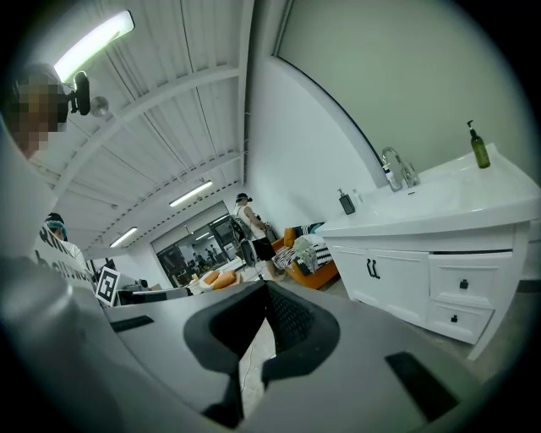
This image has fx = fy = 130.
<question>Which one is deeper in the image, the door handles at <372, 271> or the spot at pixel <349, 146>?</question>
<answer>the spot at pixel <349, 146></answer>
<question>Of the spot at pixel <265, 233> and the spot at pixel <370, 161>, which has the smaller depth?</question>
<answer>the spot at pixel <370, 161></answer>
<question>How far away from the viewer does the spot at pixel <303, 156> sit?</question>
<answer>131 centimeters</answer>
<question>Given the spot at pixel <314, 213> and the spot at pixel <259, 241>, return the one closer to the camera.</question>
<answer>the spot at pixel <314, 213></answer>
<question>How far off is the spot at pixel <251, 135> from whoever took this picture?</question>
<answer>215 centimeters</answer>
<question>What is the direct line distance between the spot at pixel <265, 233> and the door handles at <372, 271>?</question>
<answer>161 centimeters</answer>
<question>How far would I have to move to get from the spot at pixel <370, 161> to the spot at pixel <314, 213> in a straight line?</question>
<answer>98 centimeters</answer>
